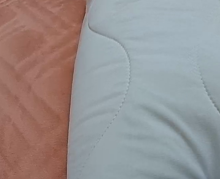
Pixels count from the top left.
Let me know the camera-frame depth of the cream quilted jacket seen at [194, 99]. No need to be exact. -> About 11 cm.
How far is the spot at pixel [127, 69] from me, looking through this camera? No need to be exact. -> Depth: 13 cm.
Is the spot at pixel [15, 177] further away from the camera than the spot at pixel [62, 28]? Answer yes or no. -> No.
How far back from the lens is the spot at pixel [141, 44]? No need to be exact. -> 14 cm or so.
